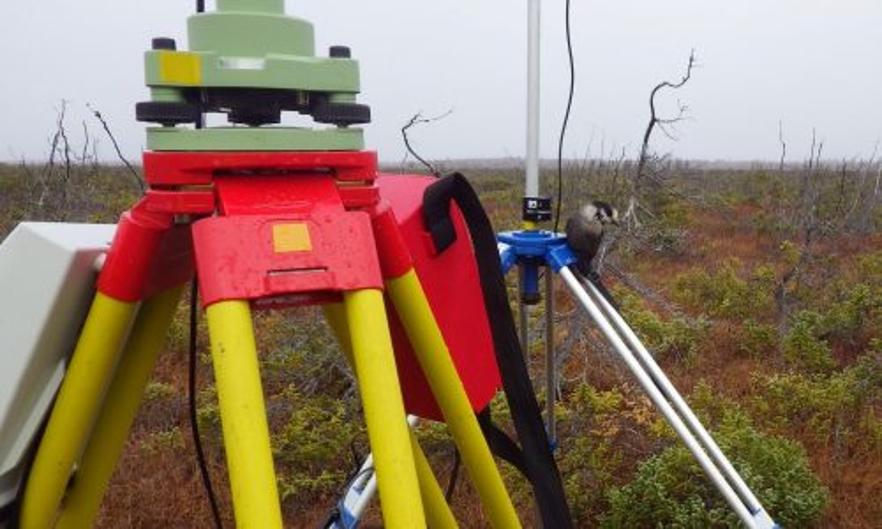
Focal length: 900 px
Tell which is farther away: the blue clamp or the vertical metal pole near (x=549, y=357).

The vertical metal pole

Determine the physical width of the silver metal tube near (x=676, y=399).

0.02 metres

Looking at this picture, how long is the blue clamp?

0.17 metres

Would the vertical metal pole near (x=549, y=357) make it through a 0.03 metres-wide passage? Answer yes or no.

Yes

What distance is there between the vertical metal pole near (x=549, y=357) and the silver metal tube near (x=676, y=399)?

0.42 metres

